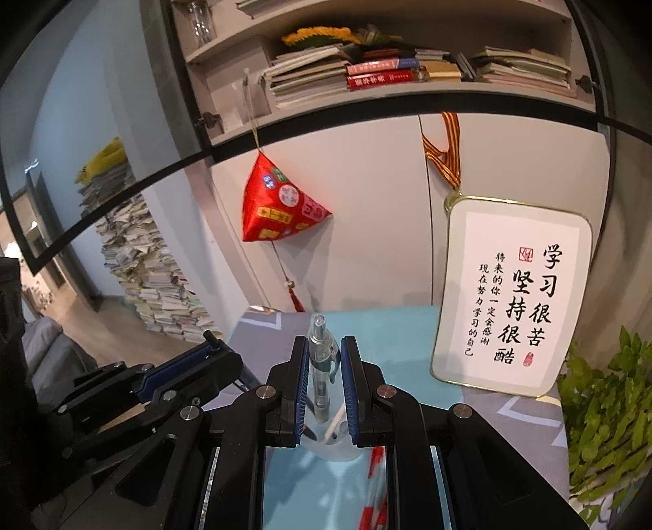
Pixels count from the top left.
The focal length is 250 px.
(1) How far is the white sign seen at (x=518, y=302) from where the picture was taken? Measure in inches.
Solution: 9.0 inches.
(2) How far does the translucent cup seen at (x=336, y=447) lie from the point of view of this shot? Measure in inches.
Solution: 8.3 inches.
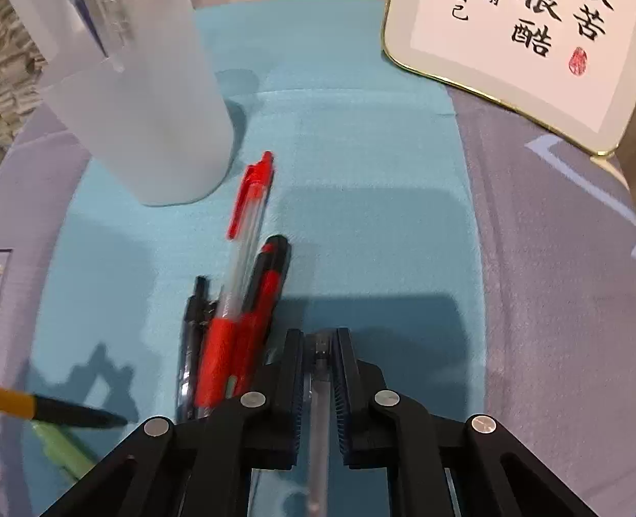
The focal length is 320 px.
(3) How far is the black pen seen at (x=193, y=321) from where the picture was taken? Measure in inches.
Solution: 5.0 inches.
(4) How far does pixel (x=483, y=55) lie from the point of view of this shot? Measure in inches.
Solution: 6.1 inches.
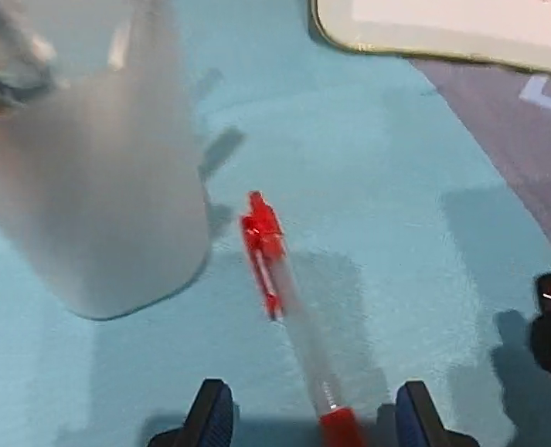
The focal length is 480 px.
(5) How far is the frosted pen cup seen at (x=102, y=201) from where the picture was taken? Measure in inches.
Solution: 4.6 inches.
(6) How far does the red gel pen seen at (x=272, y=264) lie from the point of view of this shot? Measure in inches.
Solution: 6.7 inches.
